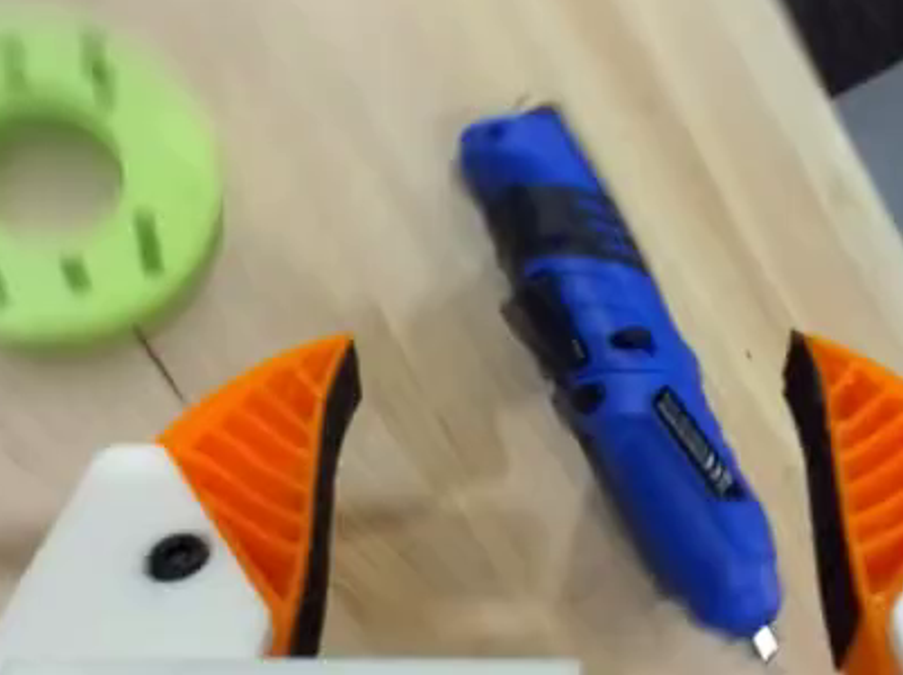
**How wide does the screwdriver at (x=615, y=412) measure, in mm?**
50 mm.

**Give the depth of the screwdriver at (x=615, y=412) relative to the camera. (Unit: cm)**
27.4 cm.

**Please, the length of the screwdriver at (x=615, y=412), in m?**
0.203 m.

